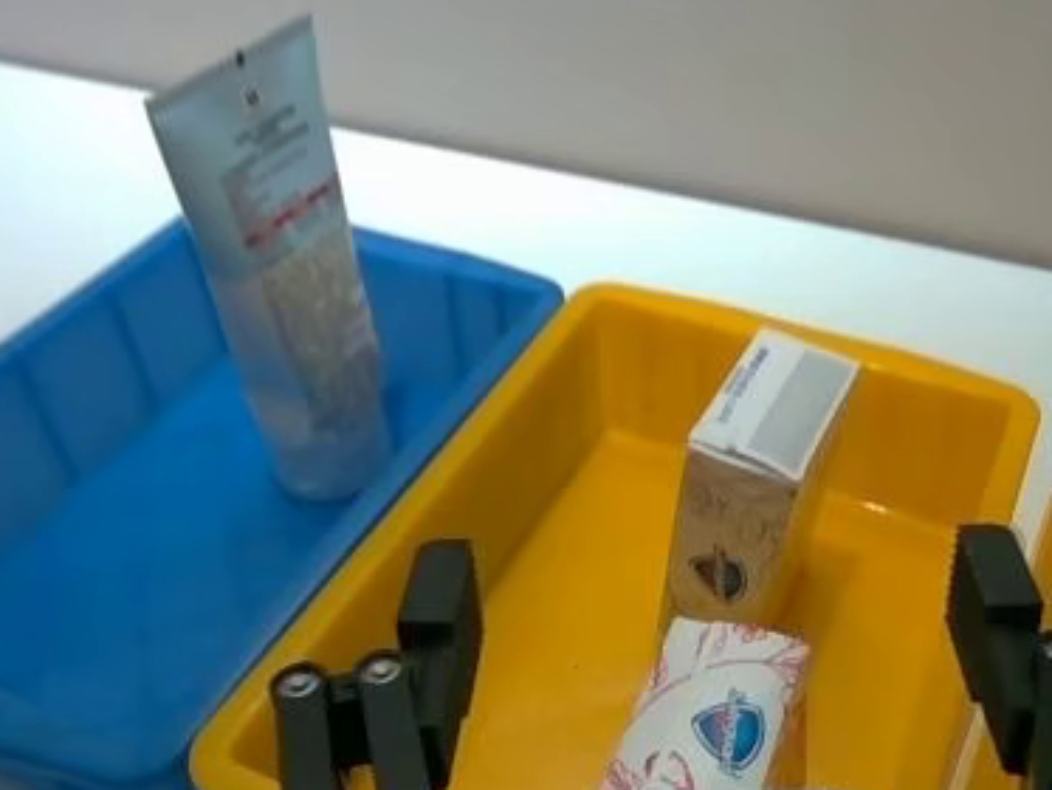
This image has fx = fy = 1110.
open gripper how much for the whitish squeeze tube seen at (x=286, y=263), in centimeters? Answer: 4.7cm
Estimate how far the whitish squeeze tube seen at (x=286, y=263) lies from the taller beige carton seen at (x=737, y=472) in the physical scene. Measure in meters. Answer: 0.158m
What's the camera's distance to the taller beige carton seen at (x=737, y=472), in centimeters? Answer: 32.1cm
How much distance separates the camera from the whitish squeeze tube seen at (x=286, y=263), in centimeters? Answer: 35.0cm
